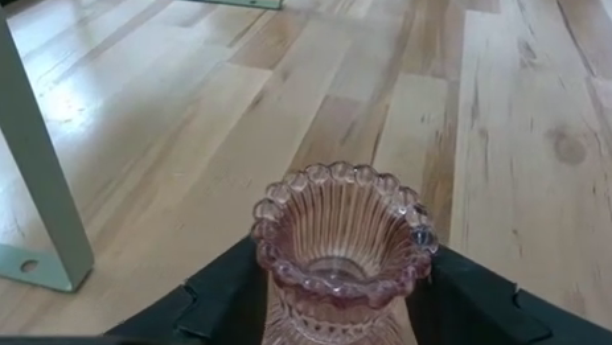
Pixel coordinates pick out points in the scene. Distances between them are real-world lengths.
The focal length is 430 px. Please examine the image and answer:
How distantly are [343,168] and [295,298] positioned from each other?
0.03 meters

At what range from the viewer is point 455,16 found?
1.333 feet

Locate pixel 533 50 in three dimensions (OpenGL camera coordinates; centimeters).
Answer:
(18.8, 10.0, -35.9)

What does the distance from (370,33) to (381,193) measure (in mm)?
302

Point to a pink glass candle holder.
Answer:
(343, 290)

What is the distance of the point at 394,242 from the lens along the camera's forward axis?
0.312 feet

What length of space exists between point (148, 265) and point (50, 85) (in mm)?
181

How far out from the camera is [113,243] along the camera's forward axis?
7.55 inches

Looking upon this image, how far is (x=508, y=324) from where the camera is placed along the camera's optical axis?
6.2cm

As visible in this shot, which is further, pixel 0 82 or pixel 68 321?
pixel 68 321

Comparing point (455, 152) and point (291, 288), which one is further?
point (455, 152)

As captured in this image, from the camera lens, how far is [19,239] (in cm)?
19.1

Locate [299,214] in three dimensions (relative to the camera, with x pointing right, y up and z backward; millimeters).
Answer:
(-2, -10, -98)

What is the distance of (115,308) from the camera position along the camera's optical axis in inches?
6.61

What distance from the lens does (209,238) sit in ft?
0.65

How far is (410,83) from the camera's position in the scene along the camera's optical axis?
31.1 centimetres

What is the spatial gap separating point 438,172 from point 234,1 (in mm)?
277

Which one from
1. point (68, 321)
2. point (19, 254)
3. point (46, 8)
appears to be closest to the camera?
point (68, 321)
